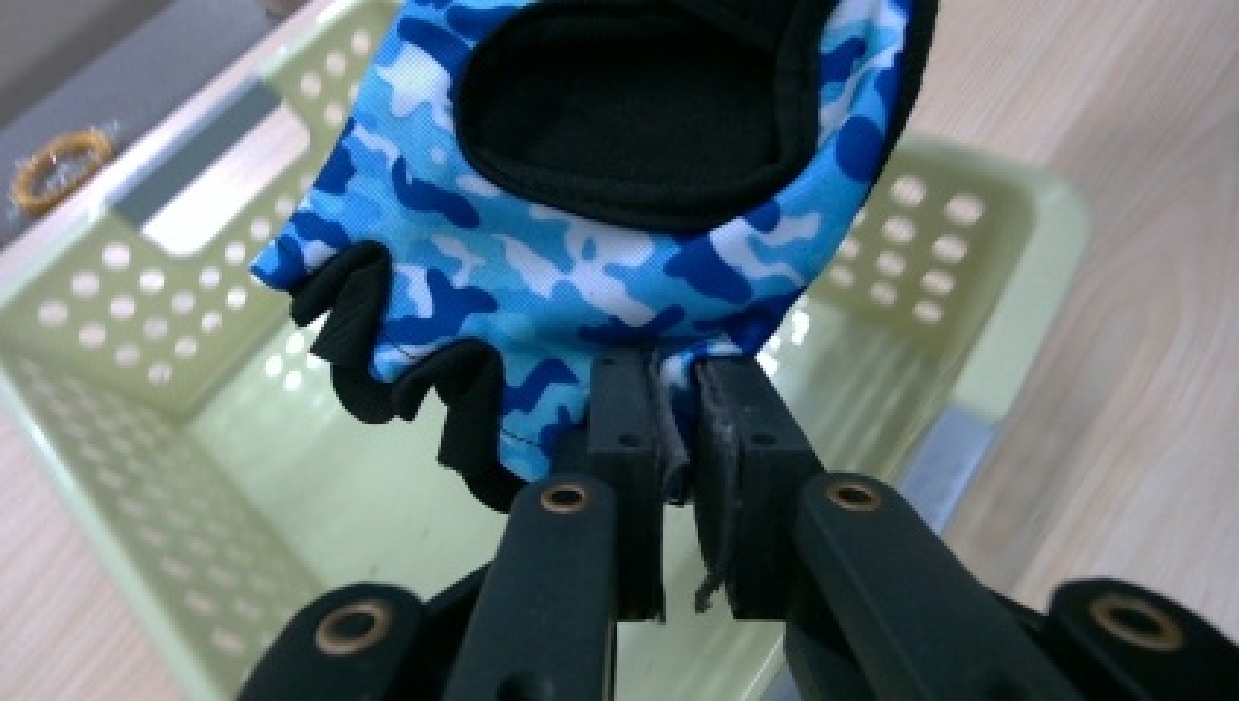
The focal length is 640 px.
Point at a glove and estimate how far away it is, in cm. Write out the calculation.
Pixel: (585, 194)
Endpoints: (376, 58), (792, 300)
Size in the image = sqrt((792 - 376)**2 + (300 - 58)**2) = 481 px
Real size ~ 7.0 cm
Distance from the camera = focal length * real size / size in the image = 640 * 7.0 / 481 = 9.3 cm
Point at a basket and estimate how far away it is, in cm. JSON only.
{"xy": [255, 503], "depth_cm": 25.4}
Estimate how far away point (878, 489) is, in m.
0.07
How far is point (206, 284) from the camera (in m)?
0.27
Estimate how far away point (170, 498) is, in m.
0.21
